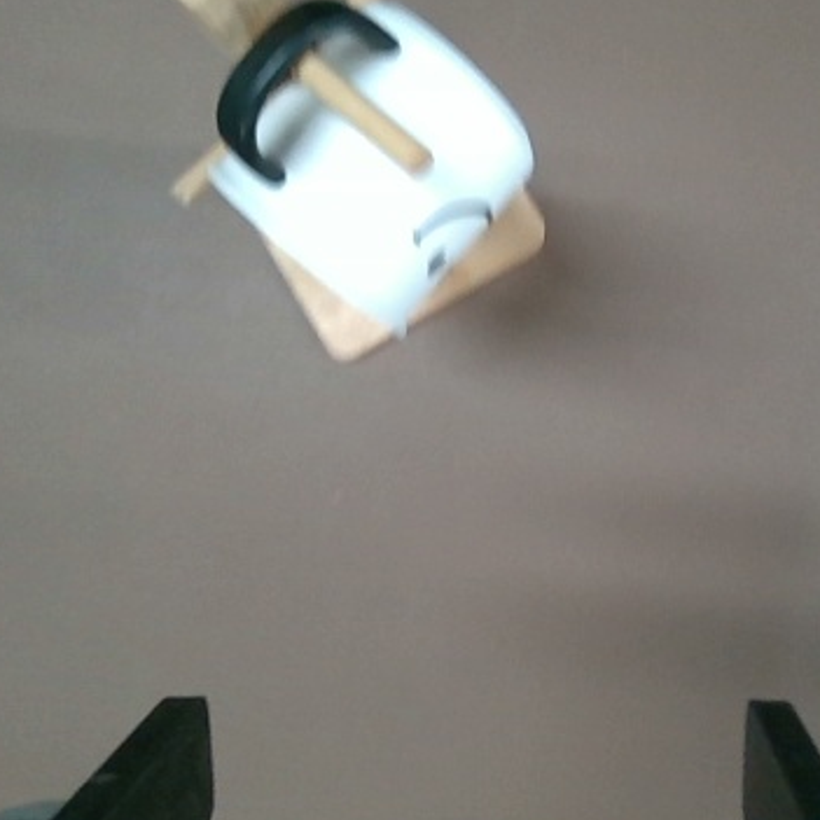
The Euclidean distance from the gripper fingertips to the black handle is 21.6 cm.
